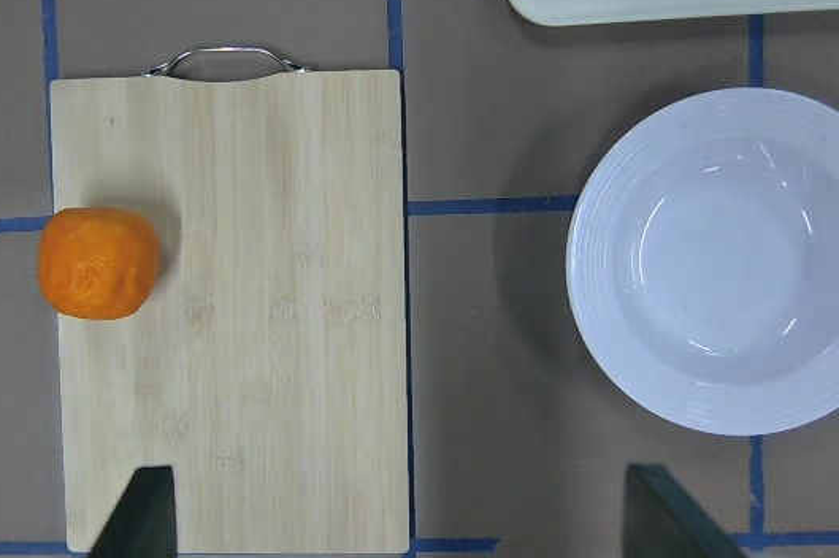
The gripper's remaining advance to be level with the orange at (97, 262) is 28.3 centimetres.
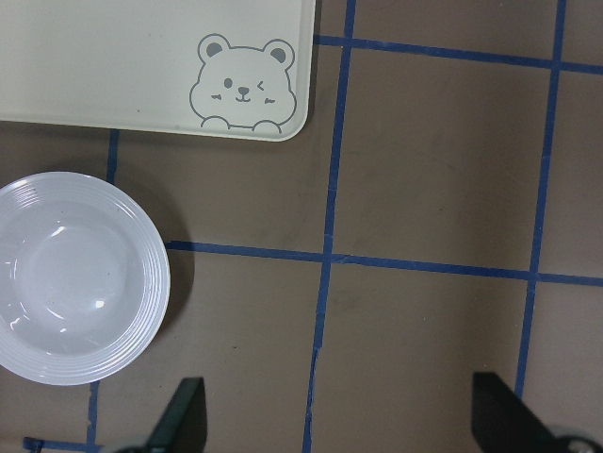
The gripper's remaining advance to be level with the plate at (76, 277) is 31.7 centimetres.
